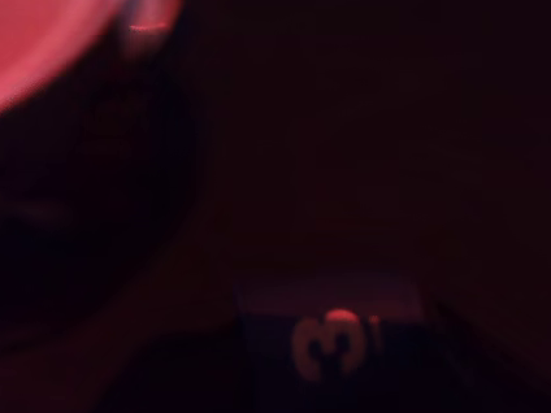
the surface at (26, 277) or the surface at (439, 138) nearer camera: the surface at (26, 277)
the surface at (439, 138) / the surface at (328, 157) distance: 3 centimeters
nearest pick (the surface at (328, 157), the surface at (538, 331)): the surface at (538, 331)
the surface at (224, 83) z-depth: 18 centimeters
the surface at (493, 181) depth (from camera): 16 centimeters
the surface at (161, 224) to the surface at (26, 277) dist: 4 centimeters
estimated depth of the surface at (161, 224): 16 centimeters
